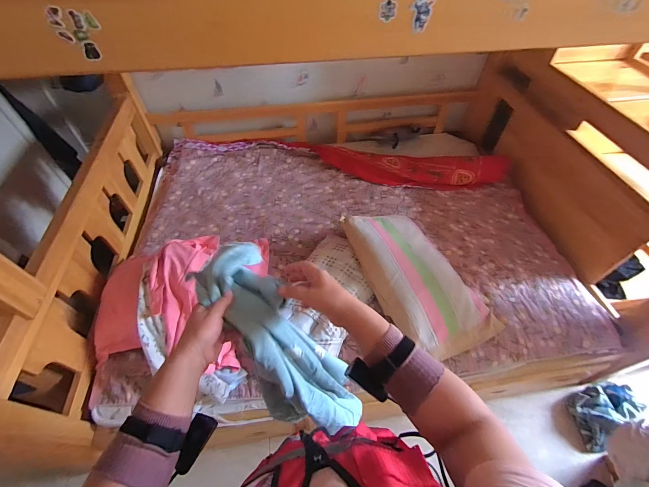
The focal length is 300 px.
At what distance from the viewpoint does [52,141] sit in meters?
1.415

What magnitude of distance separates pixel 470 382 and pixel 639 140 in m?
1.056

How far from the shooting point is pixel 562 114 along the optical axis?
1.379 metres

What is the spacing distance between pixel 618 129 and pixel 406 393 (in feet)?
4.641

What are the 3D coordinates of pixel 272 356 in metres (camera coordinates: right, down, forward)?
(-0.092, 0.201, 0.541)

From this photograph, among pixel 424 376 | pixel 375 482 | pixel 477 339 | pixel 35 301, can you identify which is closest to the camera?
pixel 375 482

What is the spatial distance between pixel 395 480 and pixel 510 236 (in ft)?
4.699

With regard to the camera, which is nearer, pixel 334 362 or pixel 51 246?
pixel 334 362

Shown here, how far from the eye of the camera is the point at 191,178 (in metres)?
1.620

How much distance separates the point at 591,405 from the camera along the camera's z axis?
1.230 meters

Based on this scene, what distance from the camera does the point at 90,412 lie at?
976mm

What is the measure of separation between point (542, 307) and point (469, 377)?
429 millimetres

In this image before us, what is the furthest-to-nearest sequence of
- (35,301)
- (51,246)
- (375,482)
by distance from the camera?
(51,246)
(35,301)
(375,482)

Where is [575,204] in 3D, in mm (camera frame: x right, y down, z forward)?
(1111, -171, 1345)

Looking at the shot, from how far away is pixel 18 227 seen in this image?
1.254 m

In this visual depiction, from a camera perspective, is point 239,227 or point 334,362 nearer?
point 334,362

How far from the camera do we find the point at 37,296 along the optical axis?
2.747ft

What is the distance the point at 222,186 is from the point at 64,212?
2.317ft

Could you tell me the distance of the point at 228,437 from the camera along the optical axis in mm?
1306

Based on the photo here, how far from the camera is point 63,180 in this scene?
4.811 feet

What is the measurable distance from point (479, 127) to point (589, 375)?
1349mm

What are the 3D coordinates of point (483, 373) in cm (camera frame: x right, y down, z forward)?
(57.0, 46.7, 109.0)

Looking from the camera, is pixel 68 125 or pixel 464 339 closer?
pixel 464 339
